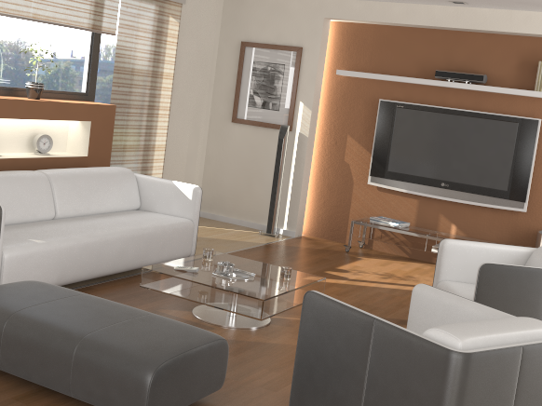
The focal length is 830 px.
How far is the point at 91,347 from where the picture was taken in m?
3.65

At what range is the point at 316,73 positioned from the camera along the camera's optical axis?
28.0 feet

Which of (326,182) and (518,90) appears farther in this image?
(326,182)

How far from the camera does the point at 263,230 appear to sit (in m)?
8.92

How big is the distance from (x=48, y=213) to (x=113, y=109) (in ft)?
5.67

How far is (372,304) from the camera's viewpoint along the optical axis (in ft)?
20.9

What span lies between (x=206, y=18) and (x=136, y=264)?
140 inches

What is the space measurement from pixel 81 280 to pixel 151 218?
110 centimetres

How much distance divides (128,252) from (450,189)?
11.5 ft

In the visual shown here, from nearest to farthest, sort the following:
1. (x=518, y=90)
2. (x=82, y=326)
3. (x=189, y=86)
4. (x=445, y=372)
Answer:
(x=445, y=372) < (x=82, y=326) < (x=518, y=90) < (x=189, y=86)

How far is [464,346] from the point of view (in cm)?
317

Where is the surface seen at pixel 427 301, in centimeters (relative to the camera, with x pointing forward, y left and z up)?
(412, -77, -48)

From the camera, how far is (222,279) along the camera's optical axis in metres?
5.25

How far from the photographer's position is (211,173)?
920 cm

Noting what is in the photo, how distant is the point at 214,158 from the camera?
30.1 feet

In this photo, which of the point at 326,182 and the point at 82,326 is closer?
the point at 82,326

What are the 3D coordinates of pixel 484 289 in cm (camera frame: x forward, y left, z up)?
(504, -129, -52)

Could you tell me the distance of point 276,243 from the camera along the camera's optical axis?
8295 millimetres

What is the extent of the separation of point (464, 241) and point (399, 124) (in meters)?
2.79

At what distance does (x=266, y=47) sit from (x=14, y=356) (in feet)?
18.3

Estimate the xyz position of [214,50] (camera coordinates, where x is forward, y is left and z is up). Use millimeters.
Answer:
(9013, 620, 1674)

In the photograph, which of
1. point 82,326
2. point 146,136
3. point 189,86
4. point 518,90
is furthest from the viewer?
point 189,86

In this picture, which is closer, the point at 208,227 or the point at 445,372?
the point at 445,372
